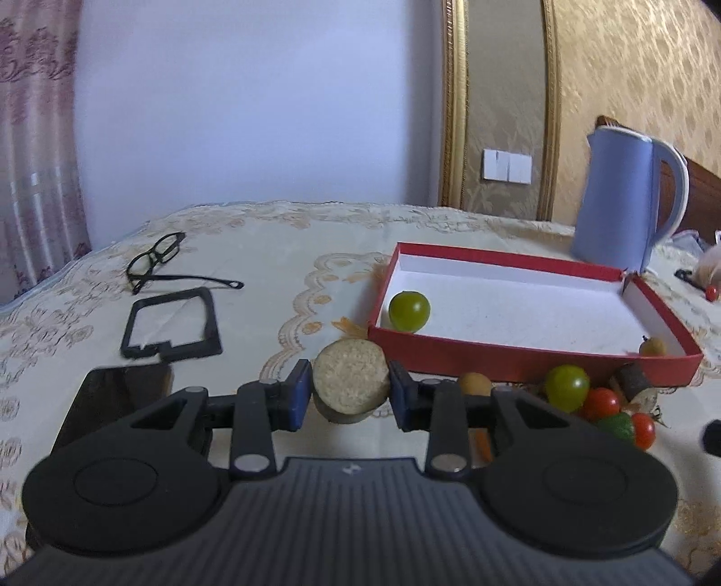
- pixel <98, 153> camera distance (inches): 33.4
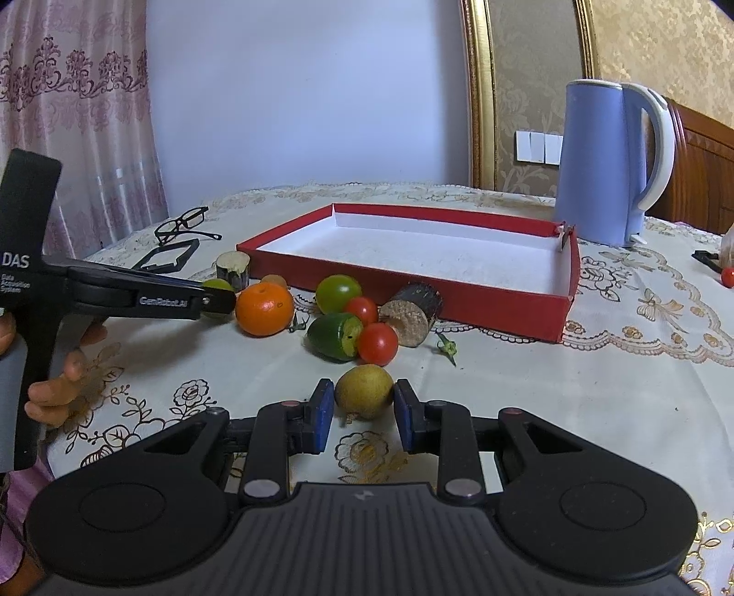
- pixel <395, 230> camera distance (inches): 17.2
